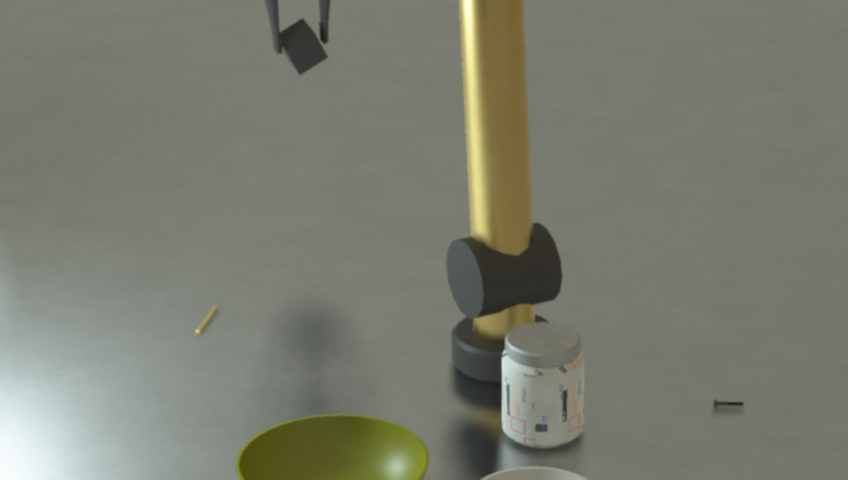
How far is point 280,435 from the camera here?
2.098 meters

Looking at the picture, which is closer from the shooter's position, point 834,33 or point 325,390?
point 325,390

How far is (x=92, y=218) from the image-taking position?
2678 mm

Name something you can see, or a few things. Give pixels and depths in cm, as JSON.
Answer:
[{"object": "jar", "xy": [542, 385], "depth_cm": 211.2}]

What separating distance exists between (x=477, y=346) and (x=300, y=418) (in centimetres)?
24.0

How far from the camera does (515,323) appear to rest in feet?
7.435

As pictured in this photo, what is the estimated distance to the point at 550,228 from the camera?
262.6cm

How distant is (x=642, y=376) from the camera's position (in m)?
2.278

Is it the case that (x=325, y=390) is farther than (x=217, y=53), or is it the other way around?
(x=217, y=53)

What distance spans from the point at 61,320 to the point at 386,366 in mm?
372

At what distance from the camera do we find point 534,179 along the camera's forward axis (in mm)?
2765

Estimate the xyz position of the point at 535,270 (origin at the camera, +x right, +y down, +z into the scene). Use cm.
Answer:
(11.1, 3.0, 224.4)

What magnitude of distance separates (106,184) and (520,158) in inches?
29.29

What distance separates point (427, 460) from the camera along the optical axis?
2033mm

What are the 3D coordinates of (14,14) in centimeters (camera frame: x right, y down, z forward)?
(-62.0, -34.1, 340.5)

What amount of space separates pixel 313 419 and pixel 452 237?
1.777ft

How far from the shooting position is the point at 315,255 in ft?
8.423

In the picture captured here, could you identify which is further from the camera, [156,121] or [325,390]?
[156,121]
